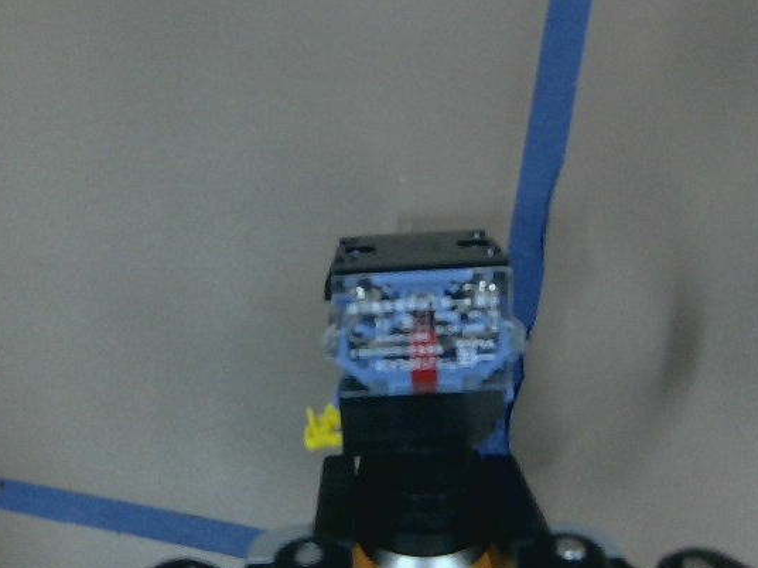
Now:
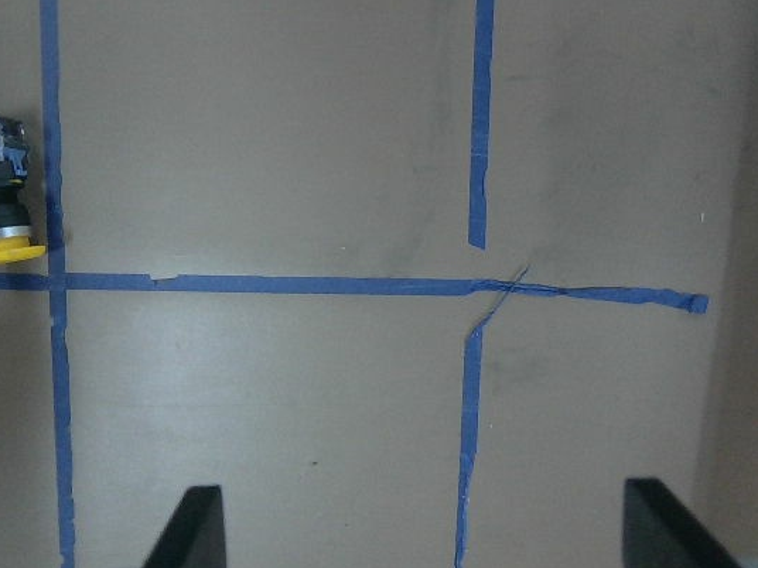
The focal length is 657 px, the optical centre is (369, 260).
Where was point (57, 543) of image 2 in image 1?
out of view
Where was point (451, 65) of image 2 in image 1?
out of view
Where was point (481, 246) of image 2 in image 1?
out of view
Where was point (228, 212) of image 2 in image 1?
out of view
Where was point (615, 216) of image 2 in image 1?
out of view
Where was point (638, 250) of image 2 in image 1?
out of view
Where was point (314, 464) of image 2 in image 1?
out of view
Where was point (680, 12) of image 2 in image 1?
out of view
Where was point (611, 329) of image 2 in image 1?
out of view
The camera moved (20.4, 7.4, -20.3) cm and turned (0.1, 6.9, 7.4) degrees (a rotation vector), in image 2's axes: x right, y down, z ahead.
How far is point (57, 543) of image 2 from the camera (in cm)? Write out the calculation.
Match in image 1: out of view, so can't triangulate
Depth by eye: about 40.2 cm
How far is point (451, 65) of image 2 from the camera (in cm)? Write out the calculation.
Match in image 1: out of view, so can't triangulate
Depth by eye: about 36.3 cm
